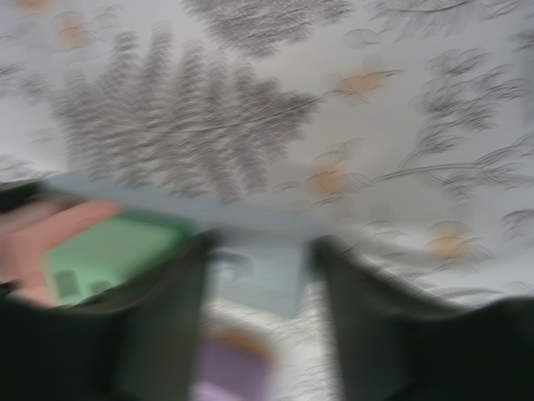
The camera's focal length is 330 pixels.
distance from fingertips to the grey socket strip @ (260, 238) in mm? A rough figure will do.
8mm.
